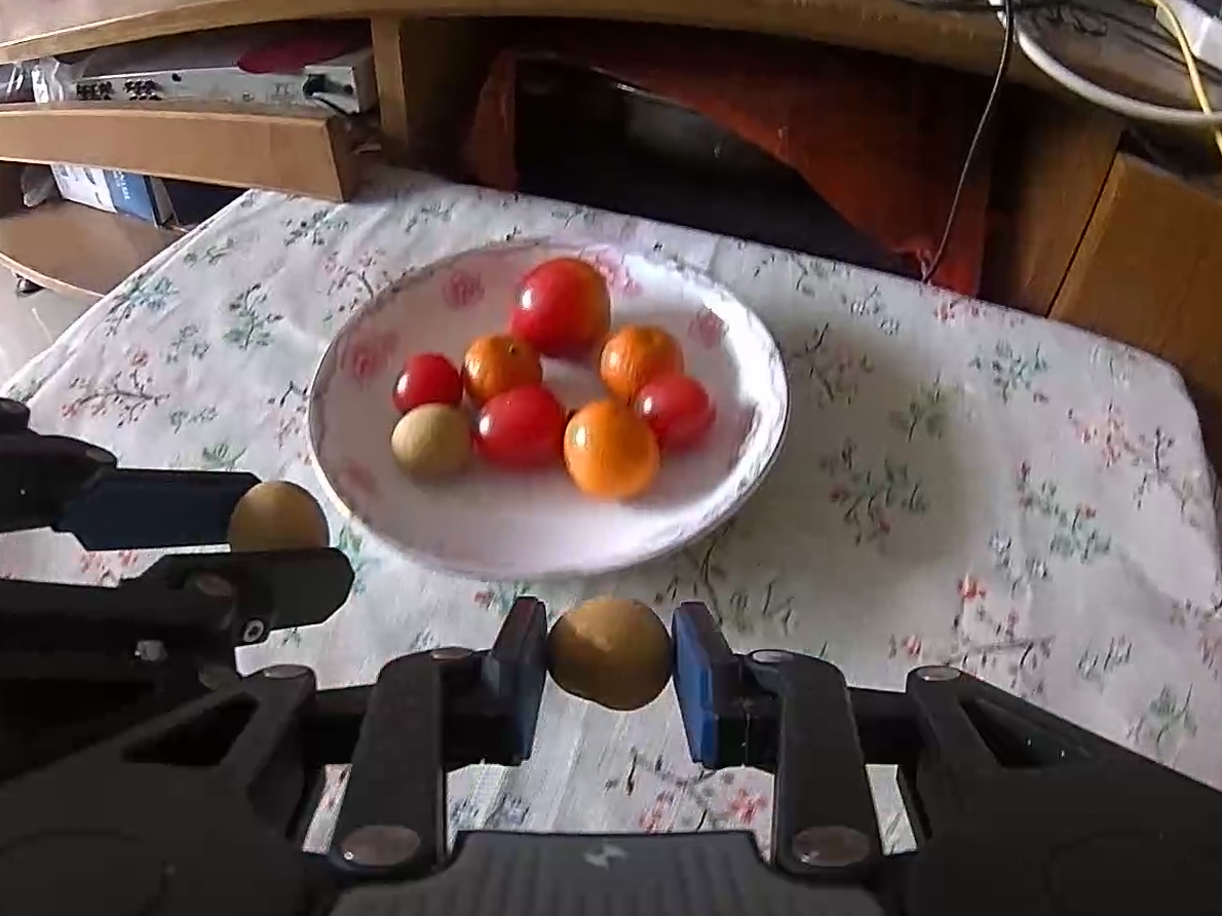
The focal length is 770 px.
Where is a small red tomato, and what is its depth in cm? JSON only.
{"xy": [675, 407], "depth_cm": 28.2}
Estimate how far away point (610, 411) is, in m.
0.269
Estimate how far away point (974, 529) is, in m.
0.275
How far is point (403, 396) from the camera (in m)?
0.294
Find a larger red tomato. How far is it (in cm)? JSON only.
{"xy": [560, 309], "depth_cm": 30.9}
